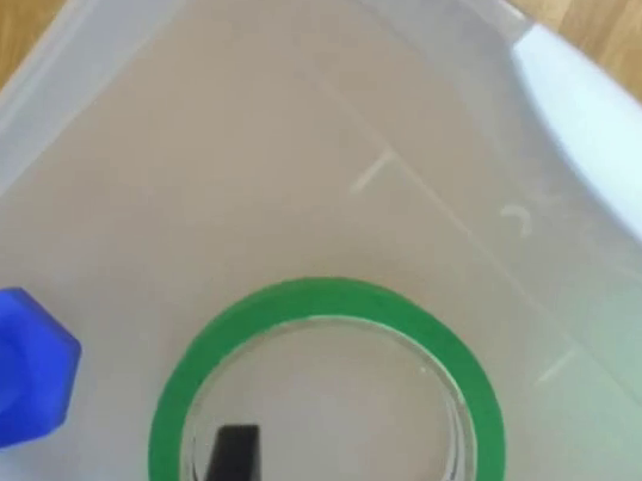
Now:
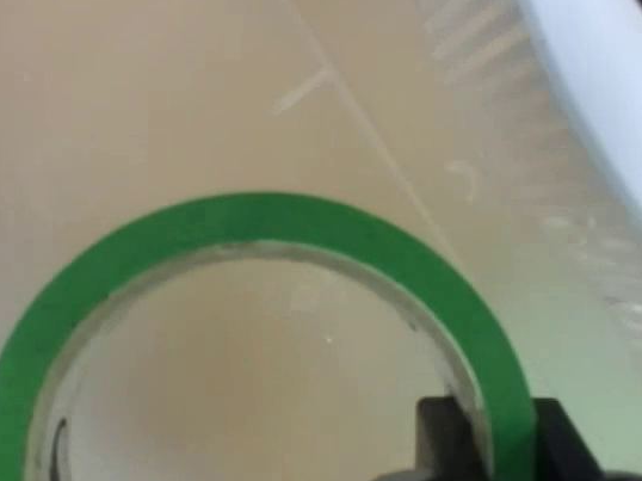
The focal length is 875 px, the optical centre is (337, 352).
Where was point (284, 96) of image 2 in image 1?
[356, 180]
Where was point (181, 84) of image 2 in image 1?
[272, 186]
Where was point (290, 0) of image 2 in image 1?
[349, 102]
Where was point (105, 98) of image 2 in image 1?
[214, 208]
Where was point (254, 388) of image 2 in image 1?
[368, 420]
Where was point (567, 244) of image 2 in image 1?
[614, 263]
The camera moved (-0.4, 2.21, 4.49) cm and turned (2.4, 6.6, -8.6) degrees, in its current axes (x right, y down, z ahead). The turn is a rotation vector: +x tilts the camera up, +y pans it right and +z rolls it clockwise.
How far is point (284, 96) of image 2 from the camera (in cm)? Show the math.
In image 1: (356, 180)
Lens distortion: small
With the camera's turn undone = (356, 180) rotated by (-2.4, -6.6, 8.6) degrees = (278, 215)
Shift in y = 215 - 96 = 119 px
Pixels from centre = 215 - 352 = -137 px
Depth = (focal length * move down - pixels from centre * move ahead) / shift = (875 * 2.21 - (-137) * 4.49) / 119 = (1933.75 - (-615.13)) / 119 = 2548.88 / 119 = 21.4 cm
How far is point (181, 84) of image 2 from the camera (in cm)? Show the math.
In image 1: (272, 186)
Lens distortion: small
With the camera's turn undone = (272, 186) rotated by (-2.4, -6.6, 8.6) degrees = (194, 206)
Shift in y = 206 - 84 = 122 px
Pixels from centre = 206 - 352 = -146 px
Depth = (focal length * move down - pixels from centre * move ahead) / shift = (875 * 2.21 - (-146) * 4.49) / 122 = (1933.75 - (-655.54)) / 122 = 2589.29 / 122 = 21.2 cm
